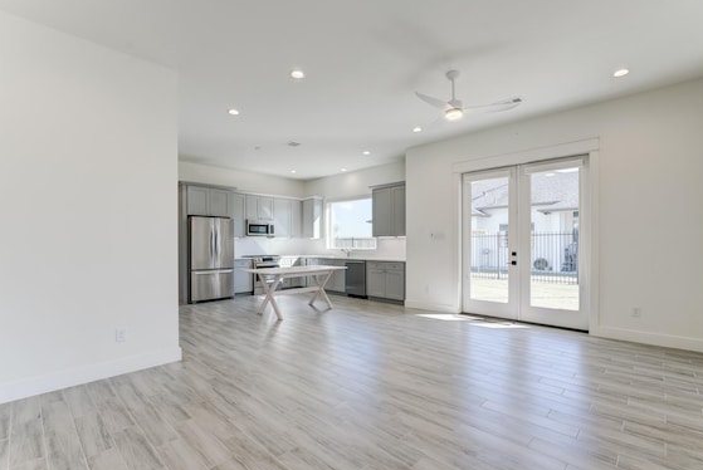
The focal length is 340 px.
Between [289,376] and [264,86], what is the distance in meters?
3.03

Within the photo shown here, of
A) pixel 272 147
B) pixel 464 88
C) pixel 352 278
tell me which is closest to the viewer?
pixel 464 88

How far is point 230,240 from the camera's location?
710 centimetres

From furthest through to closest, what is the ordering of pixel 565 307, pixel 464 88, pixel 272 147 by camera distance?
pixel 272 147 → pixel 565 307 → pixel 464 88

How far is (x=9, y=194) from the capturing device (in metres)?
2.59

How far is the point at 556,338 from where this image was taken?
403 cm

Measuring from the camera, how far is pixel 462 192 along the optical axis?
547 centimetres

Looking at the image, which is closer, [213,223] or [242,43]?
[242,43]

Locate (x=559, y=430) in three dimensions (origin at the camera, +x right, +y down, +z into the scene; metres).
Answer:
(1.29, 1.21, 2.05)

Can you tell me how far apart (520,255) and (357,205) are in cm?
415

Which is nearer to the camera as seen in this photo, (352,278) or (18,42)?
(18,42)

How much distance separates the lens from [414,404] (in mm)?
2416

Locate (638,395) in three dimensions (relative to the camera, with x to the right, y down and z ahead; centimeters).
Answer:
(219, 122, 252)

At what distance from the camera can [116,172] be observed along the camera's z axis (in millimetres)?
3054

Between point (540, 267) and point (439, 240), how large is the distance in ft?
5.15

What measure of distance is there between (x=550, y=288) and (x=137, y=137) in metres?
5.18

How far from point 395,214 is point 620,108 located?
374 cm

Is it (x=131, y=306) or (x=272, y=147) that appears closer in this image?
(x=131, y=306)

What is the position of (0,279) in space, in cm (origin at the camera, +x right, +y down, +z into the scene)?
(-257, 33, 253)

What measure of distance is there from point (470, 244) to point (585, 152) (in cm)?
195

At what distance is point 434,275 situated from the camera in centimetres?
575

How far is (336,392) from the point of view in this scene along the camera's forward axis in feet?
8.60

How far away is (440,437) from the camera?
1.98m
